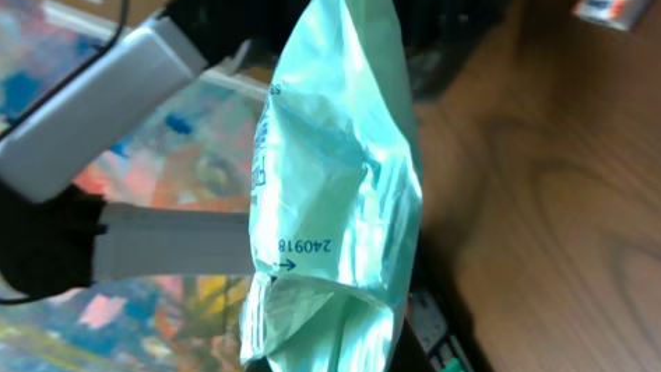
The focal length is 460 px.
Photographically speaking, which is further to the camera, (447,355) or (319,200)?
(447,355)

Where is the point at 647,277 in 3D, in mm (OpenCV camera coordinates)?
(233, 67, 334)

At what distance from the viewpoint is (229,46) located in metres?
0.35

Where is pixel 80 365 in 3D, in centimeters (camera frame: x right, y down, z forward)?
(-76.5, 54.7, 140.6)

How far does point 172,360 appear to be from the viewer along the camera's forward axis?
1472mm

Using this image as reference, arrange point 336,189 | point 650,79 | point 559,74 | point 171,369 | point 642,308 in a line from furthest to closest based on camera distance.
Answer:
1. point 171,369
2. point 559,74
3. point 650,79
4. point 642,308
5. point 336,189

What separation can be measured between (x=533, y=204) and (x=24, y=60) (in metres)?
0.94

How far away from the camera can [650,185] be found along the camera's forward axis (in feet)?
1.14

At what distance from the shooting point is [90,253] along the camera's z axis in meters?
0.38

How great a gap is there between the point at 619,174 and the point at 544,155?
80mm

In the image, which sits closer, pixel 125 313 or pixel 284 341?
pixel 284 341

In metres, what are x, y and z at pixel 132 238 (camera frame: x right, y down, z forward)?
(-0.173, 0.045, 0.397)

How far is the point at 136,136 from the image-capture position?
1.01m

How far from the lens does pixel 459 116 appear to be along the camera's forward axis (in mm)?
573

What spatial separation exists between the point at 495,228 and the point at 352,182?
1.388 ft

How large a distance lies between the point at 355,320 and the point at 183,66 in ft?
1.03

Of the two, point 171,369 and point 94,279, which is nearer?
point 94,279

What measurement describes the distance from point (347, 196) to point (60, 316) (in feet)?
4.79

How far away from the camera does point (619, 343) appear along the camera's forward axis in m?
0.34

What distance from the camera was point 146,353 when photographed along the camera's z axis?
1.43m

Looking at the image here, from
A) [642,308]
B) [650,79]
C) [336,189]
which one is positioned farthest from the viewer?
[650,79]

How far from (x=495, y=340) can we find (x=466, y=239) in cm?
11.2

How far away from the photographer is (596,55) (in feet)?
1.37
